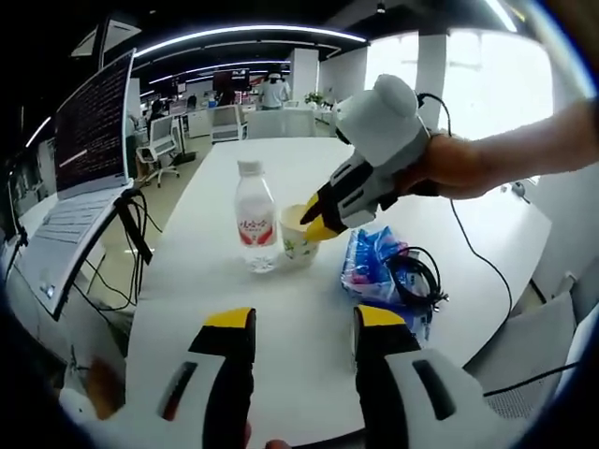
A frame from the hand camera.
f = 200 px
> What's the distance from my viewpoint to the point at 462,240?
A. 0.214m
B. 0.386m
B
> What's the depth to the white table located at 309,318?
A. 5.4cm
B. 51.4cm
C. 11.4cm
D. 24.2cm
D
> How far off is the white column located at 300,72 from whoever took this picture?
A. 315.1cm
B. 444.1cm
B
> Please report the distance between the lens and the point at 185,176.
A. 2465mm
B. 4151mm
A
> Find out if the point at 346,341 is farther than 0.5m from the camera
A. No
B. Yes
A
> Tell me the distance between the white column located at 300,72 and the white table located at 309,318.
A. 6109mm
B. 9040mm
A
